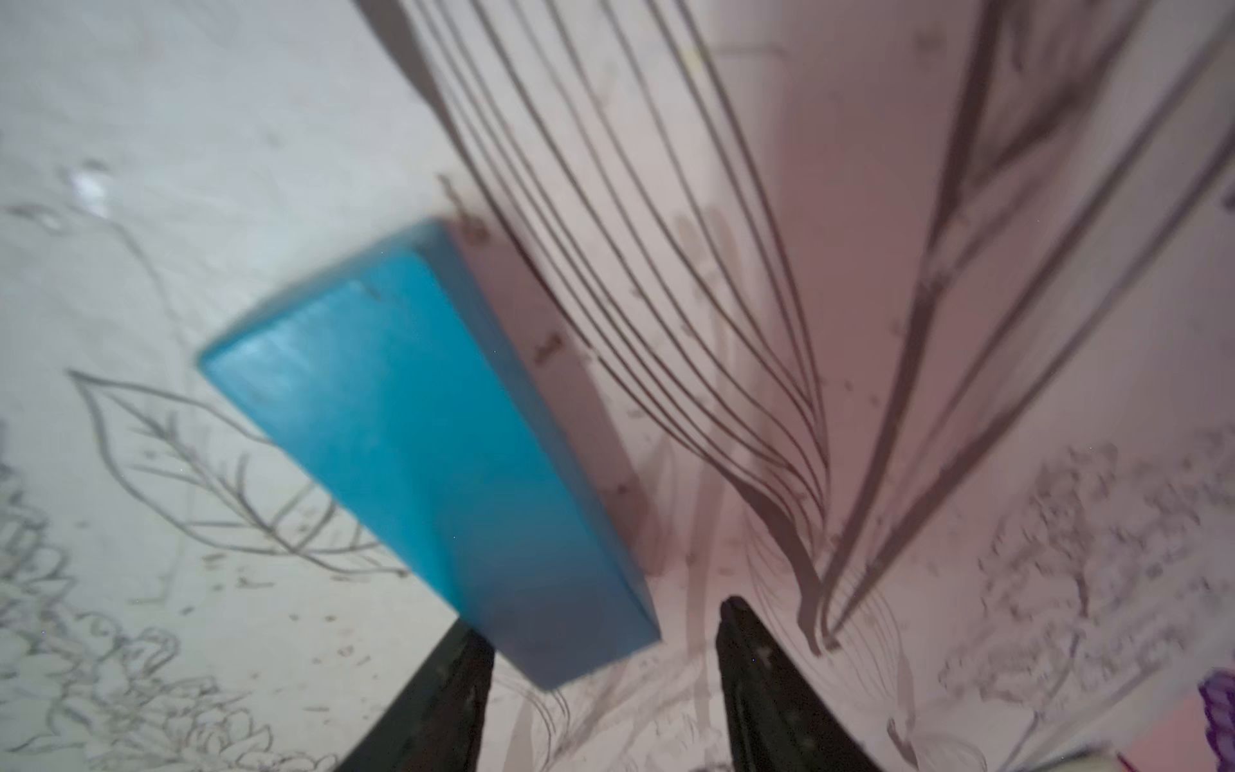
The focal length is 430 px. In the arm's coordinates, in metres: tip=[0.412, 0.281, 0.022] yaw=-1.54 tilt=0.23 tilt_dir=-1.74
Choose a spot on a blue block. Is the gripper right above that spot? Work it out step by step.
Blue block: at (375, 371)
Where the gripper would land: (611, 627)
Offset right in the picture ≈ -0.031 m
Offset up in the picture ≈ 0.065 m
Picture right, in the arm's axes = (cos(yaw), sin(yaw)) = (cos(-1.54), sin(-1.54)) = (0.031, -1.000)
Picture up, in the arm's axes = (-sin(yaw), cos(yaw)) = (1.000, 0.031)
Move = offset right × picture right + offset up × picture up = -0.031 × (0.031, -1.000) + 0.065 × (1.000, 0.031) = (0.064, 0.033) m
New position = tip + move = (0.412, 0.281) + (0.064, 0.033) = (0.476, 0.314) m
Length of the move = √(0.064² + 0.033²) = 0.072 m
Lined up (within 0.02 m)? 0.072 ≥ 0.02, so no
